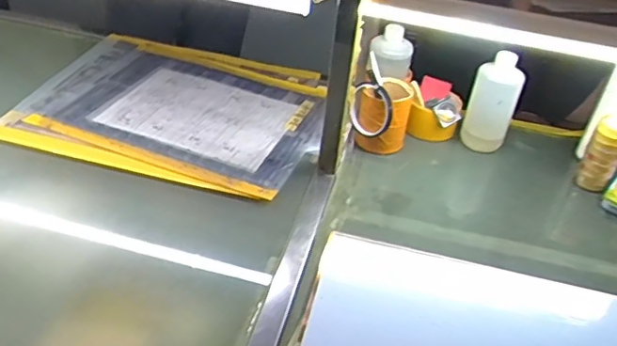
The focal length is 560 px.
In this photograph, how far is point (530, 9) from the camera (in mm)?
792

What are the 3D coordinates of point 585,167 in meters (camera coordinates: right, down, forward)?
(0.461, -0.009, 0.941)

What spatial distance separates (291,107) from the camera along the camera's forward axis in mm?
1063

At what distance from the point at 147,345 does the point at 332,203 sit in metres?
0.338

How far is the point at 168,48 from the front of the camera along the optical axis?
1.208 meters

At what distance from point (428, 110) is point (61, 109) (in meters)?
0.641

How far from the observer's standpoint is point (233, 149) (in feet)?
3.060

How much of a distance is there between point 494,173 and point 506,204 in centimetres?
9.7

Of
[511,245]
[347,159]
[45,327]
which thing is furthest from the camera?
[347,159]

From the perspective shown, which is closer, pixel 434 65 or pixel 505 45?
pixel 505 45

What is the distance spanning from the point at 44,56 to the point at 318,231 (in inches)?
34.20

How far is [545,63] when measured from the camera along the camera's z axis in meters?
0.914

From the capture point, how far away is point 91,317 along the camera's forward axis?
674 millimetres

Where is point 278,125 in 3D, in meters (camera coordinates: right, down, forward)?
(-0.053, -0.084, 1.004)

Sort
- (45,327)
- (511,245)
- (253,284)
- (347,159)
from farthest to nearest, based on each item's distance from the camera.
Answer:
(253,284) > (347,159) > (511,245) > (45,327)

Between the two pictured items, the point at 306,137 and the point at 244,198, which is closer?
the point at 244,198

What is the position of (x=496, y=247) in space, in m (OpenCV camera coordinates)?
(0.274, 0.109, 0.826)

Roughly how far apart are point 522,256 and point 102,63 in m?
0.853

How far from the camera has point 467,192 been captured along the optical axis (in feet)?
3.063

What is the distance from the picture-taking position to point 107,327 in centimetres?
65.9

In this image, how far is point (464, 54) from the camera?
958 mm

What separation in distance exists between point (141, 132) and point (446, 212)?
0.513m

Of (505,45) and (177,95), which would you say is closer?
(505,45)
